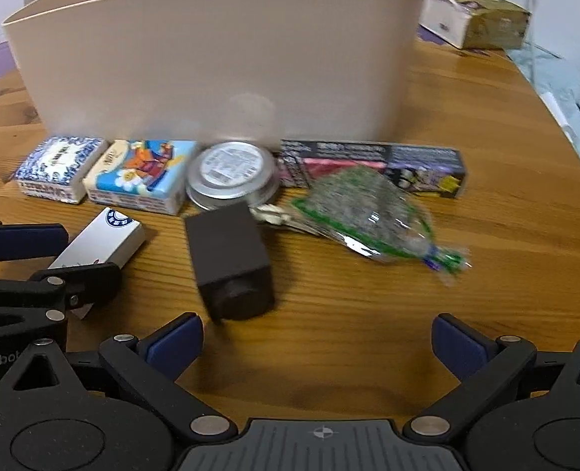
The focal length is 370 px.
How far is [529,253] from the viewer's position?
18.9 cm

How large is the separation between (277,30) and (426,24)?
1.244 feet

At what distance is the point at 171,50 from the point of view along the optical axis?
174mm

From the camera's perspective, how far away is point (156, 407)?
63mm

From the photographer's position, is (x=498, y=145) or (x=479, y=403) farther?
(x=498, y=145)

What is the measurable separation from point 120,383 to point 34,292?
6.9cm

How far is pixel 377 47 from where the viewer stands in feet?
0.553

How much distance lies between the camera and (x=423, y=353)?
0.507ft

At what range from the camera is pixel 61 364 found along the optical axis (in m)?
0.071

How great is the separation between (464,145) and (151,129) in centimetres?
22.4

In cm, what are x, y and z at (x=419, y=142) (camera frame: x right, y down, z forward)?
(9.4, -6.8, 25.6)

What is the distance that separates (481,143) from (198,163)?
210 mm

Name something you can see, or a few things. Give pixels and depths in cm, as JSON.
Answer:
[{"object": "dark brown cube box", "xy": [231, 264], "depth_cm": 15.0}]

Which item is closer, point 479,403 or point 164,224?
point 479,403

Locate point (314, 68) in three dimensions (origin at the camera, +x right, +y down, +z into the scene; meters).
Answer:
(0.012, -0.087, 0.180)

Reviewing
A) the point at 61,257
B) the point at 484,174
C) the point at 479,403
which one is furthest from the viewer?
the point at 484,174

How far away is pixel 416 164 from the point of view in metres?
0.202

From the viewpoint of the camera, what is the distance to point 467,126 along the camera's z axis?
0.274 m
